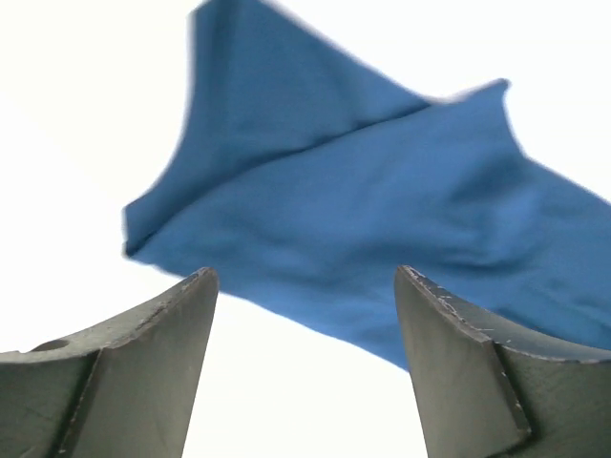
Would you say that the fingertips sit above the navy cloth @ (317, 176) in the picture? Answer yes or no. No.
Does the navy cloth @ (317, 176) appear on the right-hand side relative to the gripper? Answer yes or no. yes
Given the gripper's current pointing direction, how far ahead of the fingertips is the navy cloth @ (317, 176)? 4.7 in ahead.
